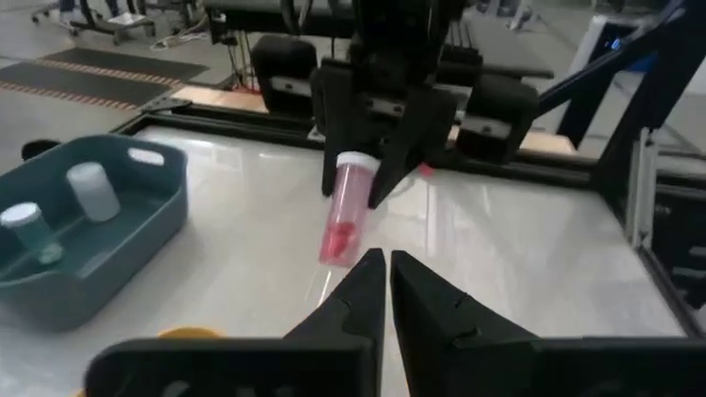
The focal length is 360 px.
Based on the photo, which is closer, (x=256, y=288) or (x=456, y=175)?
(x=256, y=288)

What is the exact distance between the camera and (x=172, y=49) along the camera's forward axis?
3622 mm

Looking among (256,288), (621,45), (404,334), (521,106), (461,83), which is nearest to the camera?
(404,334)

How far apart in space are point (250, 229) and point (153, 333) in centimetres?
14.5

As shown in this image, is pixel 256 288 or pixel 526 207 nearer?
pixel 256 288

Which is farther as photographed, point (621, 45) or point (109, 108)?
point (109, 108)

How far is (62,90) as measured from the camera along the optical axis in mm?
2690

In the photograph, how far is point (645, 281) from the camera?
387 millimetres

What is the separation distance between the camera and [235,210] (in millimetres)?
438

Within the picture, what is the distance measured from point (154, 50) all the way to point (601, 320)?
4259mm

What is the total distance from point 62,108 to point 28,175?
2.806 m

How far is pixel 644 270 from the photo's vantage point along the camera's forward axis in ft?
1.314

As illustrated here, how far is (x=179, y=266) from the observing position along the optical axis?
36.4cm

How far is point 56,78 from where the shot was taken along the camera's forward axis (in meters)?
2.860

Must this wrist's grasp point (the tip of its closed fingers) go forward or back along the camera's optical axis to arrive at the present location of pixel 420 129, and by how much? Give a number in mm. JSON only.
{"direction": "forward", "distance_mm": 105}

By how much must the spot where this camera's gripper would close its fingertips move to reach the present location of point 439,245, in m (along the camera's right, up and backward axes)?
(0.086, -0.031, -0.303)

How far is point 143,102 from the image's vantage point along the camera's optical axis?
8.665ft

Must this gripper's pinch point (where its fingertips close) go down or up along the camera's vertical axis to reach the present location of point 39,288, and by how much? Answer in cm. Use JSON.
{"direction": "down", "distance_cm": 4.4}

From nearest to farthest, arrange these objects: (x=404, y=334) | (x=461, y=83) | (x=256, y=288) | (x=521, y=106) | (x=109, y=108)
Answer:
(x=404, y=334), (x=521, y=106), (x=256, y=288), (x=461, y=83), (x=109, y=108)

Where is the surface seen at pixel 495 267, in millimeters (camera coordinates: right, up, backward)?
(153, -72, -390)

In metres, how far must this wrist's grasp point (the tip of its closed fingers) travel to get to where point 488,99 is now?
0.150

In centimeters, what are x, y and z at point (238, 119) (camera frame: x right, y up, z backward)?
(-20.3, 14.2, -61.6)

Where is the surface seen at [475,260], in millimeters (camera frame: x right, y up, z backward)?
(133, -65, -396)

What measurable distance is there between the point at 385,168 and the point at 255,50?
120 mm

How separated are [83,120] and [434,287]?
2.986m

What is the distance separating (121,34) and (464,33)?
13.735 ft

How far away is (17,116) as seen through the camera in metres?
2.348
